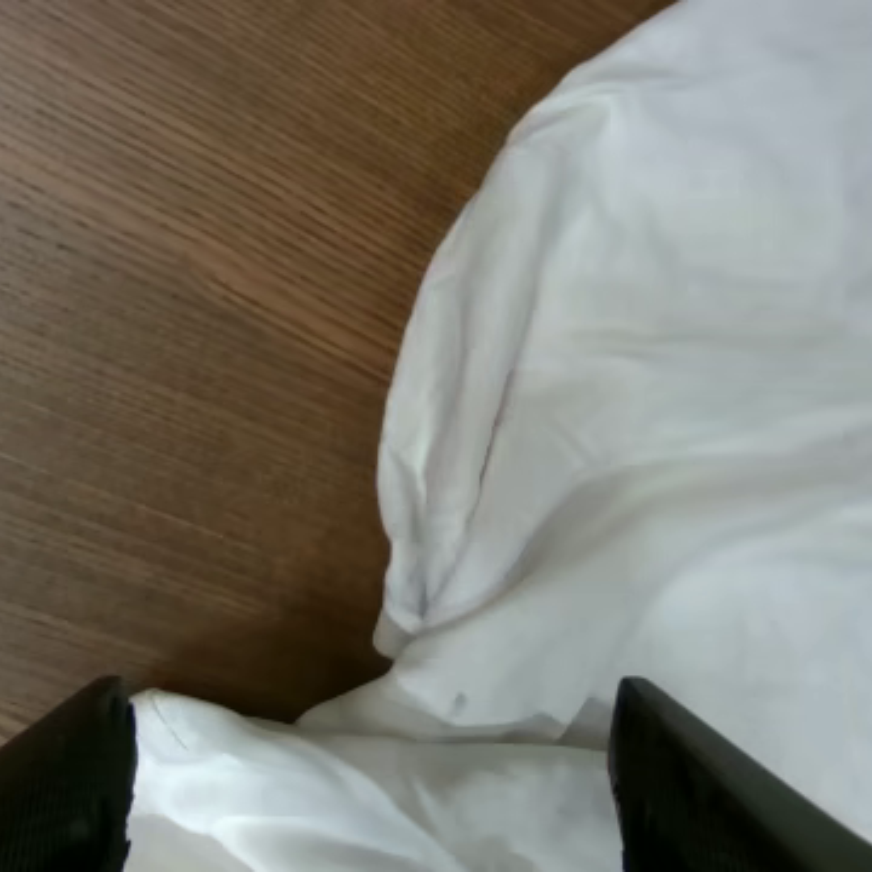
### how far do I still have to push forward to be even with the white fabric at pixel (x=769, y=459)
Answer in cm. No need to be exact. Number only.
14

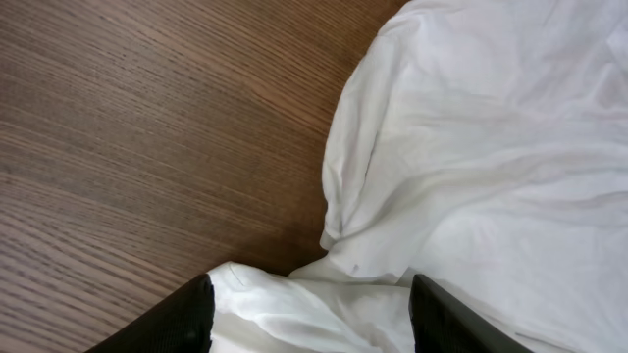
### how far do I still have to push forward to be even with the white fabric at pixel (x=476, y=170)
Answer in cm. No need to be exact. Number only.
14

